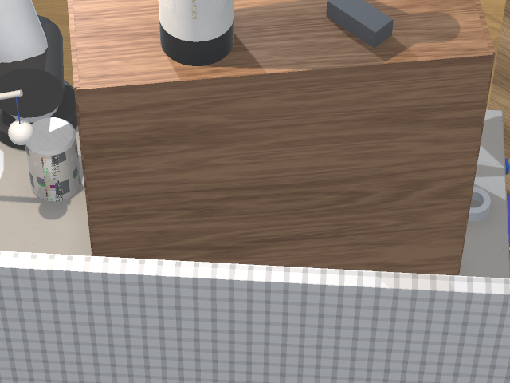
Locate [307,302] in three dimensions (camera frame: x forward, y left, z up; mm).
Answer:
(1644, -51, -108)

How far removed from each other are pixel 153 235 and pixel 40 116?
441 mm

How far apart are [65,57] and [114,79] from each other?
0.96 m

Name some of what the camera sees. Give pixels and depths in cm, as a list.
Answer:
- block (361, 20): 197.7 cm
- ball (21, 132): 227.1 cm

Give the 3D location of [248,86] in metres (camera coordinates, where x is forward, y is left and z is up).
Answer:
(1.968, 0.008, 0.123)

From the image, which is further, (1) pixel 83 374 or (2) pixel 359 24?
(2) pixel 359 24

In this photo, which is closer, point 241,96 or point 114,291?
point 114,291

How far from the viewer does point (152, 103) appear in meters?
1.97

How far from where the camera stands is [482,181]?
2.50 metres

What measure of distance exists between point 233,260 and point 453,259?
30.3cm

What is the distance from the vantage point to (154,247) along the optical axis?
2174mm

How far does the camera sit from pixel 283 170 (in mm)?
2090

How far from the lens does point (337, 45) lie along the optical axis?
1988 mm

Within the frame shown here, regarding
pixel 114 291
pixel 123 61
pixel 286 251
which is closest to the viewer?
pixel 114 291

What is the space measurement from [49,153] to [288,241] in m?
0.40

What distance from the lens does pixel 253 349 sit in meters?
1.71

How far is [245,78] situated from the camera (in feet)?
6.42

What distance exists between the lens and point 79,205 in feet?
8.07
